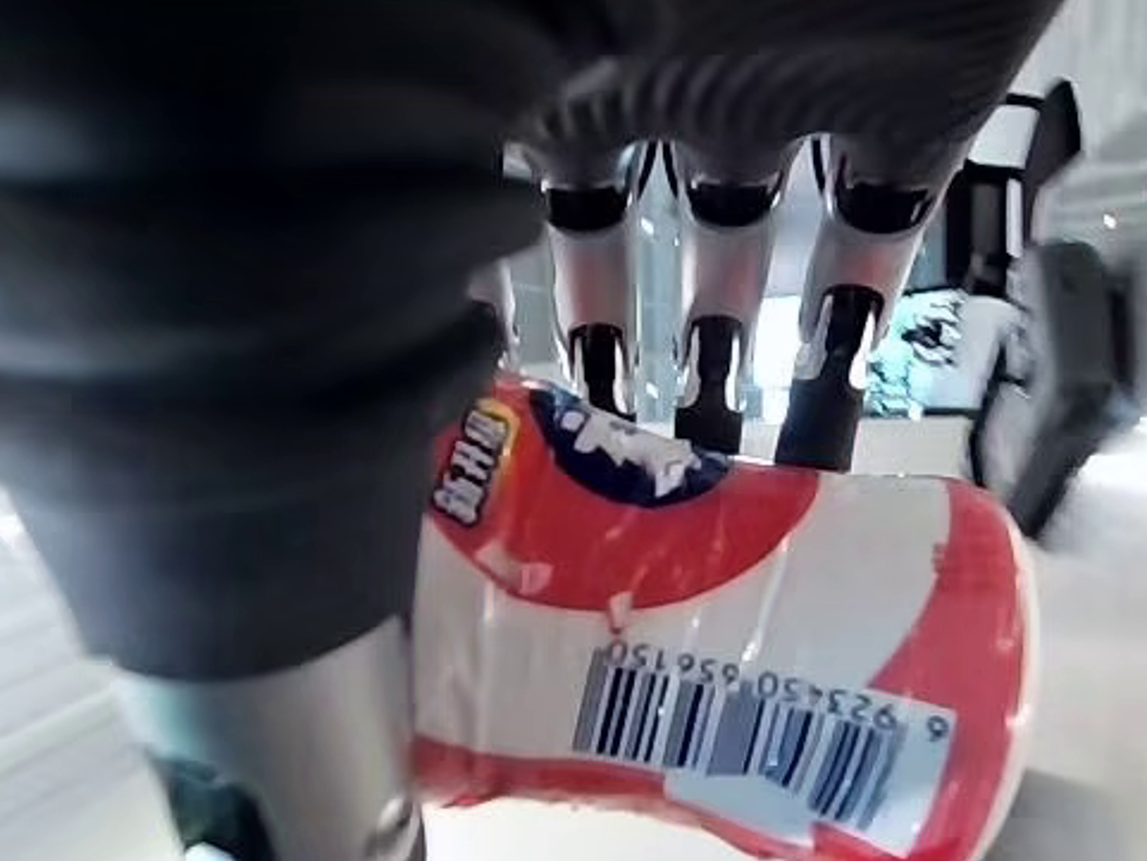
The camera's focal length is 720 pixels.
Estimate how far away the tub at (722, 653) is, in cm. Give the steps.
Physical size ≈ 5.3 cm
Opposite edges: (682, 824), (766, 467)
Apparent size = √((766 − 682)² + (824 − 467)²) = 367 px
Distance from the camera = focal length × physical size / apparent size = 720 × 5.3 / 367 = 10.4 cm
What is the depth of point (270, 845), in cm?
7.6
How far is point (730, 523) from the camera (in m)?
0.104
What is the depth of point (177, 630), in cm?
6.1
